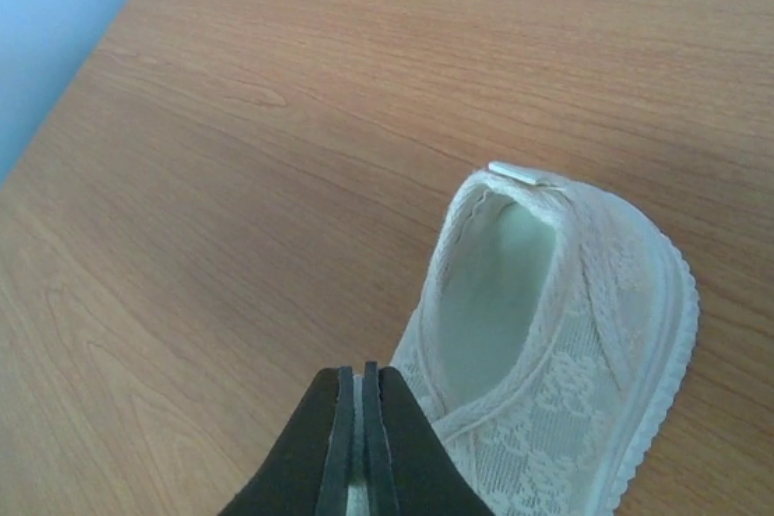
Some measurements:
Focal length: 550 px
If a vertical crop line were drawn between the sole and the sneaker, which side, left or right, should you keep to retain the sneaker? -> left
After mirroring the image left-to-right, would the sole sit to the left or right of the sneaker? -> left
